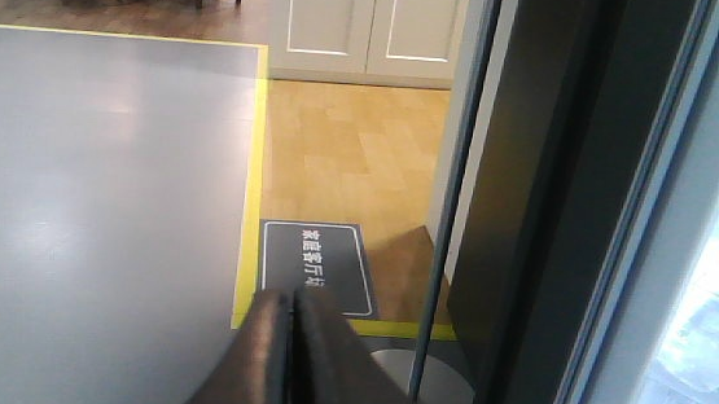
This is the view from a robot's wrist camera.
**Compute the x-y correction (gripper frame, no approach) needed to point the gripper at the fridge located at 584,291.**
207mm to the right / 161mm down.

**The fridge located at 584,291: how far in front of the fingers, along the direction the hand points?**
278mm.

